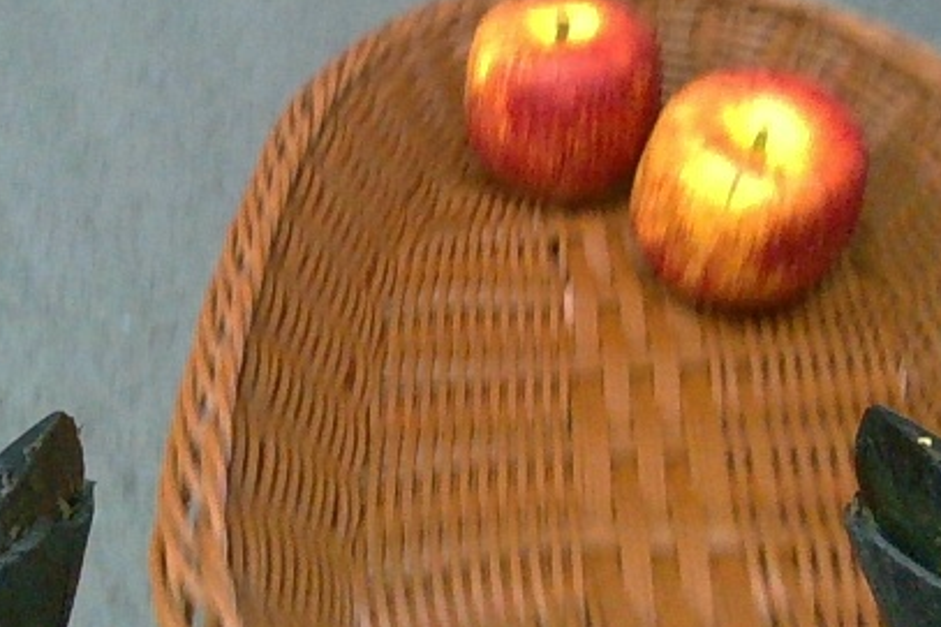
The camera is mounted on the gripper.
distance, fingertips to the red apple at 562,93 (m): 0.210
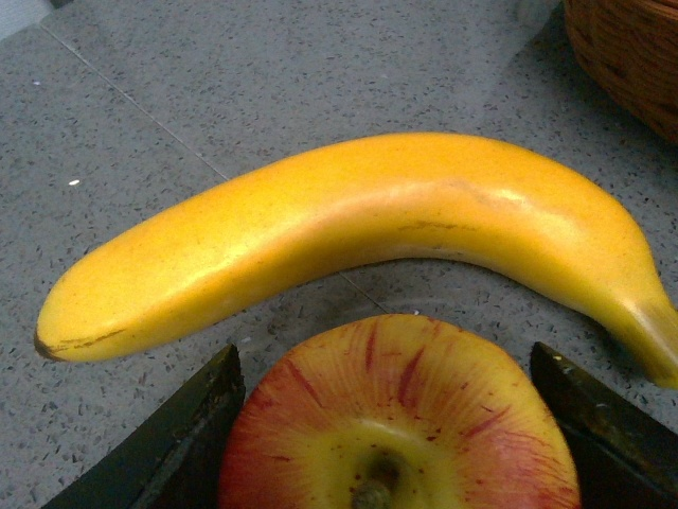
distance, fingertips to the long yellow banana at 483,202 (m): 0.053
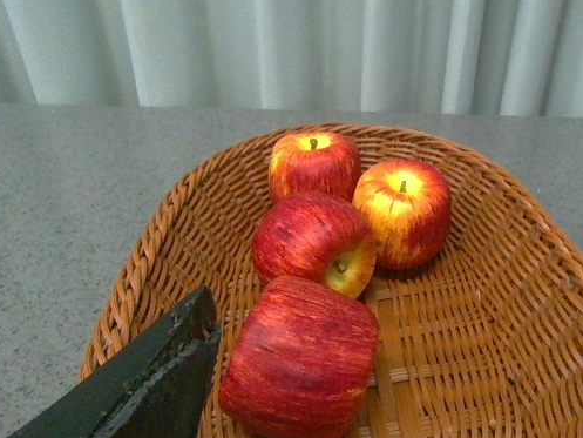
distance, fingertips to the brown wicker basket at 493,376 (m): 0.179
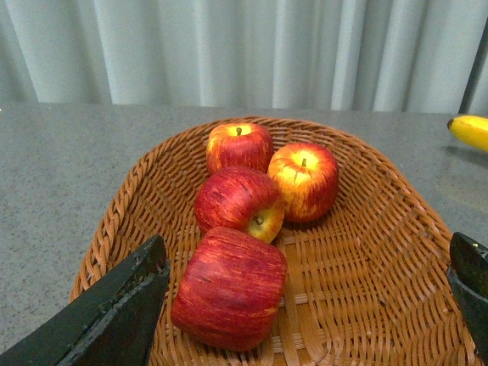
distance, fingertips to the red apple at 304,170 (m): 0.191
